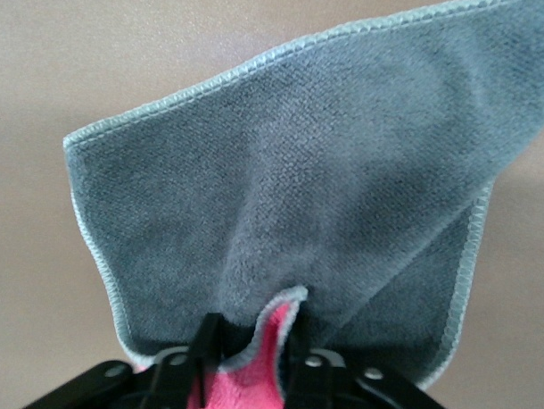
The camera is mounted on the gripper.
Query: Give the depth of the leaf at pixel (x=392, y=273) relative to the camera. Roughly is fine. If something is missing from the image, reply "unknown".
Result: unknown
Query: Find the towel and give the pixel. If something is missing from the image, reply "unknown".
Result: (x=294, y=198)
